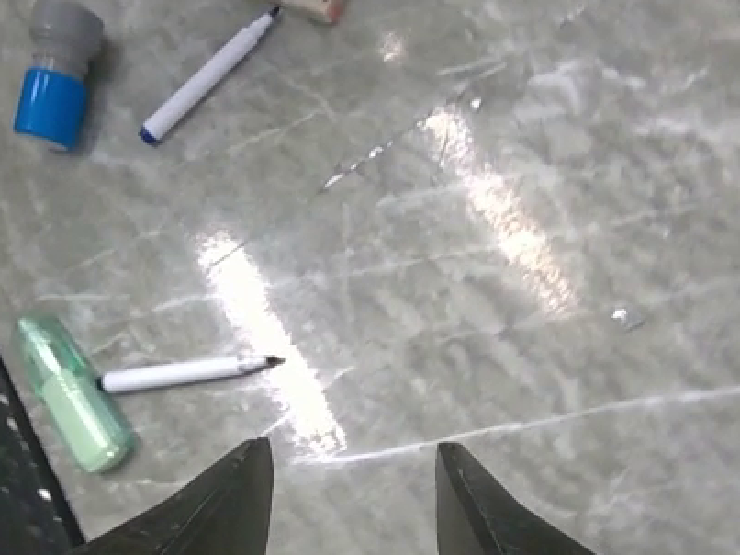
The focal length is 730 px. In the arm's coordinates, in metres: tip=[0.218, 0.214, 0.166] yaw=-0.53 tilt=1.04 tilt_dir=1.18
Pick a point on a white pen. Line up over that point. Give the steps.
White pen: at (241, 45)
Going straight down, the gripper lands at: (453, 465)
Error right in the image ≈ -0.096 m
Error up in the image ≈ 0.194 m
Image right, in the arm's axes = (cos(yaw), sin(yaw)) = (cos(-0.53), sin(-0.53)) = (0.863, -0.506)
Image up, in the arm's axes = (-sin(yaw), cos(yaw)) = (0.506, 0.863)
Move = error right * image right + error up * image up = -0.096 * (0.863, -0.506) + 0.194 * (0.506, 0.863) = (0.015, 0.216) m
New position = tip + move = (0.218, 0.214) + (0.015, 0.216) = (0.233, 0.430) m
Length of the move = sqrt(0.015^2 + 0.216^2) = 0.217 m
Lined up to begin with (within 0.02 m)? 0.217 >= 0.02, so no
